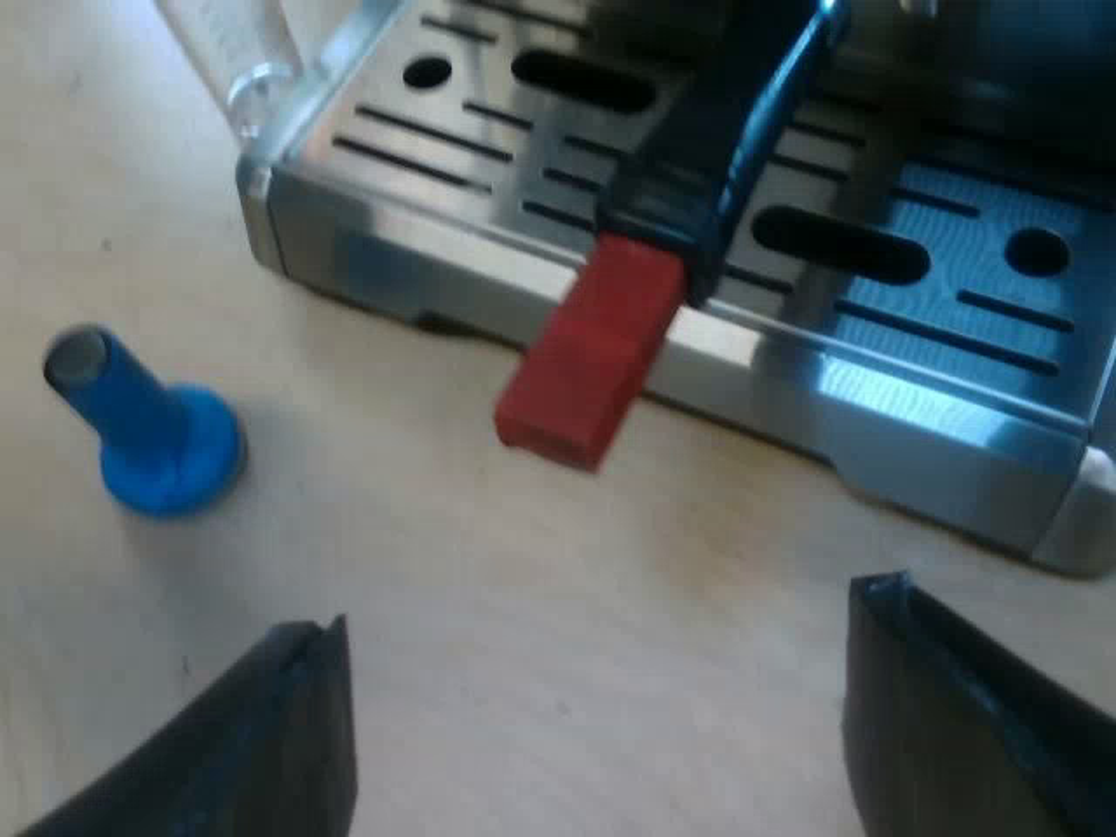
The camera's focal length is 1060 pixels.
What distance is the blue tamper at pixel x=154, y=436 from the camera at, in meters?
Roughly 0.366 m.
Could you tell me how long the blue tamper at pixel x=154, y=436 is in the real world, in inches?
Somewhere around 2.9 in.
